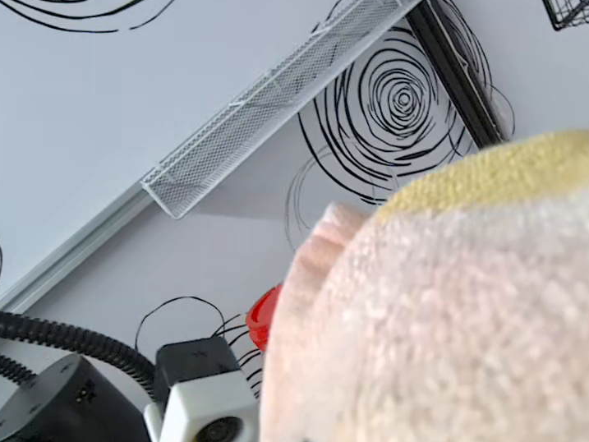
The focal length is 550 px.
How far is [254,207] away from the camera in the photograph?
82.4 centimetres

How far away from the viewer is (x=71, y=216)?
2.474 ft

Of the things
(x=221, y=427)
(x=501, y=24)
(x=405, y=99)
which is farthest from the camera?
(x=405, y=99)

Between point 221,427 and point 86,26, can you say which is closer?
point 221,427

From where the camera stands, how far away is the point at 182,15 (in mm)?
778

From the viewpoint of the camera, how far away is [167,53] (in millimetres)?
777

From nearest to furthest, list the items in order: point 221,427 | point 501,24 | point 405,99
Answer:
point 221,427 < point 501,24 < point 405,99

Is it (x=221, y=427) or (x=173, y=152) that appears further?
(x=173, y=152)

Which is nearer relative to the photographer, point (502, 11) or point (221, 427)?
point (221, 427)

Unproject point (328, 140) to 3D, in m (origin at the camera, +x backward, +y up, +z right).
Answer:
(-0.848, 0.111, 0.058)

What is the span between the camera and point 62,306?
758mm

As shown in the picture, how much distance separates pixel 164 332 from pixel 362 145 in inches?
15.21

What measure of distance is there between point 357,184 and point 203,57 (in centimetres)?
27.4

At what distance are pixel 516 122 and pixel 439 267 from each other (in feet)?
2.967

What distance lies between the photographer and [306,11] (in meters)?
0.825

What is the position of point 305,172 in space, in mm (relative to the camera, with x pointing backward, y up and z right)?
(-841, 64, 23)

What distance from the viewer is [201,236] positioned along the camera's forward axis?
2.635ft

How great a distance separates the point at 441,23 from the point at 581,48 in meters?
0.248

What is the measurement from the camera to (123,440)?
31.2cm

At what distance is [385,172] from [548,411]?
2.787 feet

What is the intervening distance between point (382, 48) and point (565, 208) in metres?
0.847

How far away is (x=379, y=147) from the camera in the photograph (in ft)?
2.870

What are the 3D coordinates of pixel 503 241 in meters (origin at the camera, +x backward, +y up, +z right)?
(-0.059, -0.002, 0.024)
